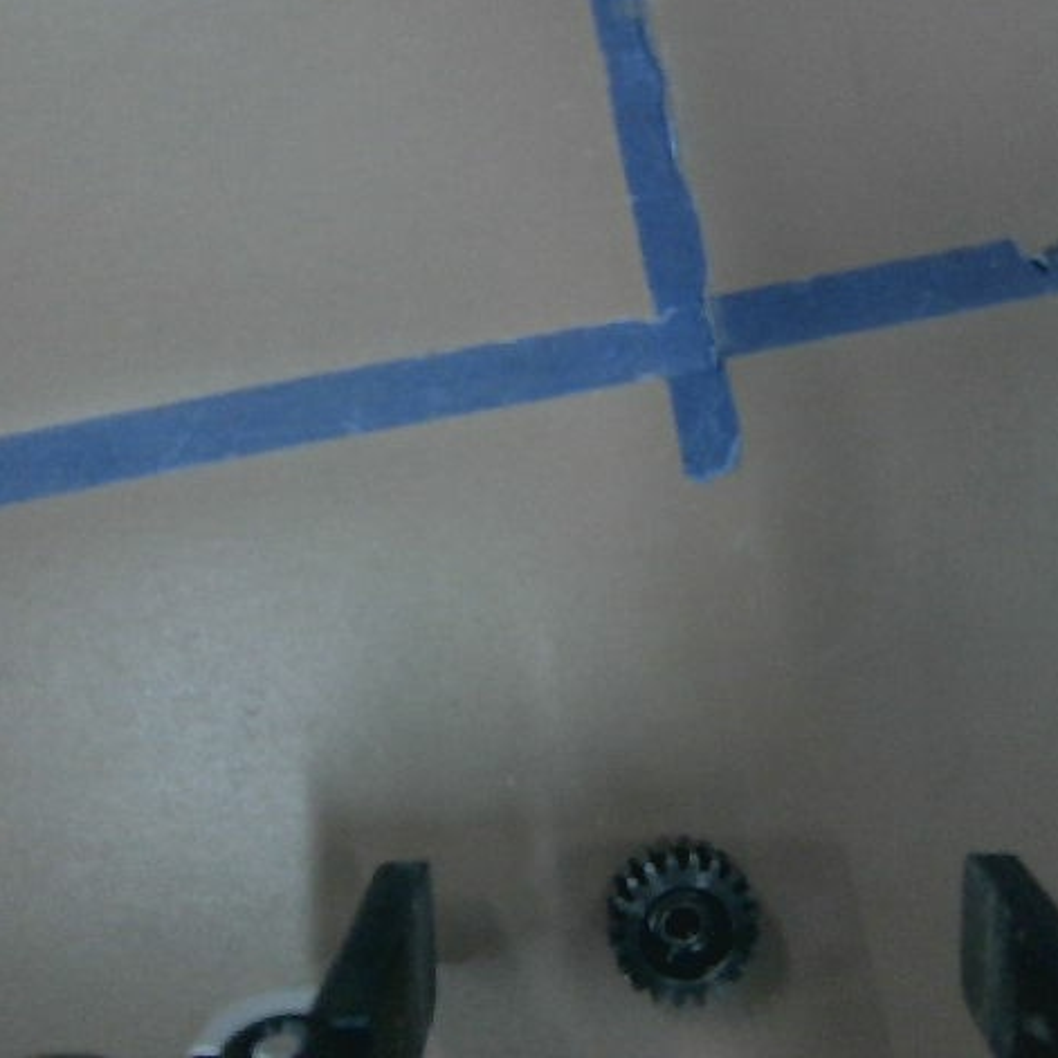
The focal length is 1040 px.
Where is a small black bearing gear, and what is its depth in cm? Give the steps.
Location: (683, 910)
Edge pixels: (647, 850), (716, 989)
Span in pixels = sqrt((716 - 647)^2 + (989 - 850)^2) = 155 px
Physical span: about 2.3 cm
Depth = focal length * physical span / span in pixels = 1040 * 2.3 / 155 = 15.4 cm
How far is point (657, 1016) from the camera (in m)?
0.158
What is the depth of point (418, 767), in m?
0.156
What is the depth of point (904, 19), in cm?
16.6
